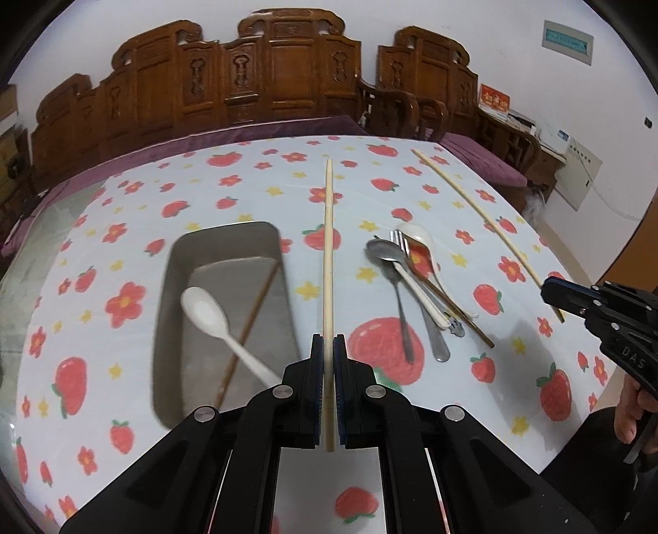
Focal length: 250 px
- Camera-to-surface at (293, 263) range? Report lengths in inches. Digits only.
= 11.9
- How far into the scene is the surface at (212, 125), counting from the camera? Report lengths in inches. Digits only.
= 38.0
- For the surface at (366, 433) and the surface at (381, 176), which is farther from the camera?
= surface at (381, 176)
